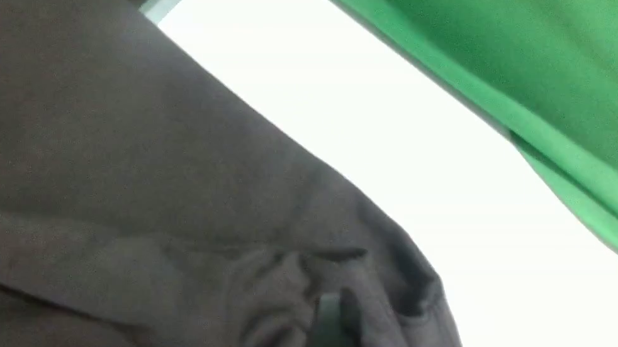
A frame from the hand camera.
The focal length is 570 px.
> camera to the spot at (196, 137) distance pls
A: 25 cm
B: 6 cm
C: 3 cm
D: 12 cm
A
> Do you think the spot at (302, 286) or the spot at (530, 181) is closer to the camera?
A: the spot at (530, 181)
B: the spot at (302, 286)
B
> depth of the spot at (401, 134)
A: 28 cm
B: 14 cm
A
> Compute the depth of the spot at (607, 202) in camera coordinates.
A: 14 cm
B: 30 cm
B
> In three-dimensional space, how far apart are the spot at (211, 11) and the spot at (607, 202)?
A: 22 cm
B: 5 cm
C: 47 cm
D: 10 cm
A
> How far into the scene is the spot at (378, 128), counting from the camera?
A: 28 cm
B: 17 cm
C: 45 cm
A
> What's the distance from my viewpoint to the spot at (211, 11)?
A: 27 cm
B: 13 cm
A
